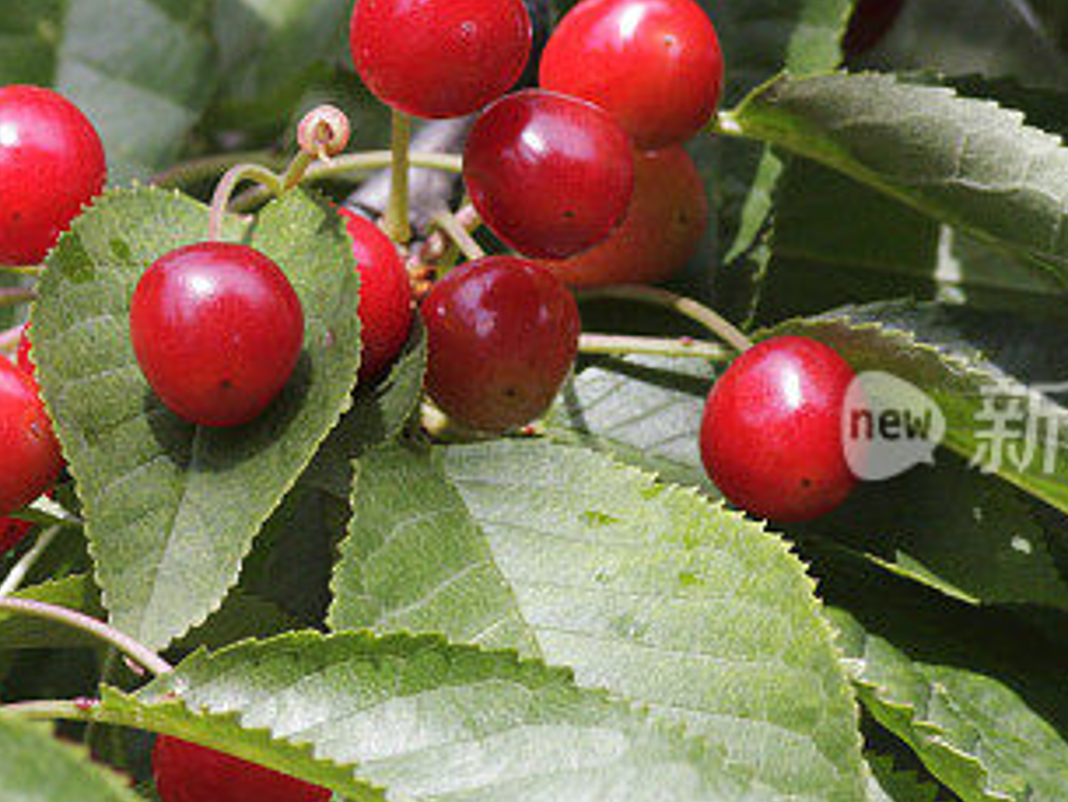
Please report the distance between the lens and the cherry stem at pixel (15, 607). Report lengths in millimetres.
391 mm
